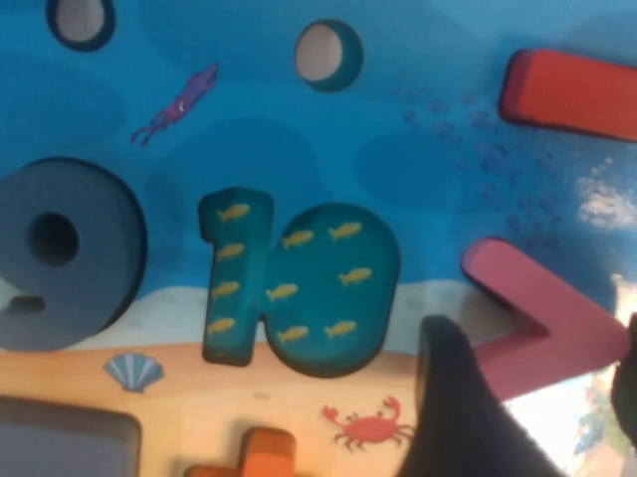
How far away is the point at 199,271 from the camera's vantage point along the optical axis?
12.6 centimetres

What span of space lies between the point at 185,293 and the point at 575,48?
9.0cm

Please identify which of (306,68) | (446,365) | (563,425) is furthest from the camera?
(563,425)

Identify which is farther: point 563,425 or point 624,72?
point 563,425

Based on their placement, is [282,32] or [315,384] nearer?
[282,32]

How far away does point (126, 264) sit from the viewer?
0.120 metres

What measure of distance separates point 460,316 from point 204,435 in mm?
63

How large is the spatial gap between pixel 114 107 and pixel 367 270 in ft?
0.195

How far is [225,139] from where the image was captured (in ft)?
0.385

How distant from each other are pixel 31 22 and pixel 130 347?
2.66 inches

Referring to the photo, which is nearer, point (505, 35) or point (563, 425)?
point (505, 35)

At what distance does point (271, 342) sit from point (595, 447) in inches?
3.02

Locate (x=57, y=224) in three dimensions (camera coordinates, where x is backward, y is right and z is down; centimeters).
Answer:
(-11.9, -5.0, -0.4)

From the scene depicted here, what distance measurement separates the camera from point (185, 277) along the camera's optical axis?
0.126 m

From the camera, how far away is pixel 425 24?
4.35 inches

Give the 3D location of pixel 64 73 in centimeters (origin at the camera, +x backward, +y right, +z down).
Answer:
(-11.4, -4.6, -3.3)

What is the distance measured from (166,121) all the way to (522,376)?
8.6 centimetres

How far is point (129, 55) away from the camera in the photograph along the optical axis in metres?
0.113

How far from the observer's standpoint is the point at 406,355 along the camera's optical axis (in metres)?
0.131

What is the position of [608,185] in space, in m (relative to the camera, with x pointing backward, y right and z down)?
(-0.119, 0.058, -0.012)

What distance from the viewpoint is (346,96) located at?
0.376 feet

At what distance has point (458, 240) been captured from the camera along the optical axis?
0.402 feet

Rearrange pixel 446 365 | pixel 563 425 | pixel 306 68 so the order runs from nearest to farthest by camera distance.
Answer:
1. pixel 446 365
2. pixel 306 68
3. pixel 563 425
